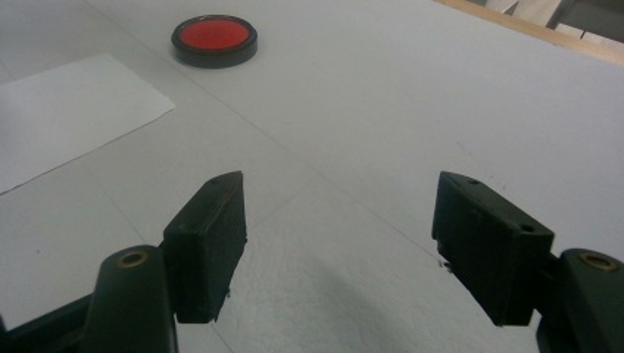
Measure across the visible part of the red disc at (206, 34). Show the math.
Physical size ≈ 5.6 cm
Endpoints: (180, 34), (249, 34)
Apparent size = 249 - 180 = 69 px
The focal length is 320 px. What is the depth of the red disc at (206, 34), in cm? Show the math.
Depth = focal length × physical size / apparent size = 320 × 5.6 / 69 = 26.0 cm
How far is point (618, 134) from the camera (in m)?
0.22
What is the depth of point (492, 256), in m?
0.07
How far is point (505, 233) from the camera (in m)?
0.07
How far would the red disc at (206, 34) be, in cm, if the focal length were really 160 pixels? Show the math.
Depth = focal length × physical size / apparent size = 160 × 5.6 / 69 = 13.0 cm
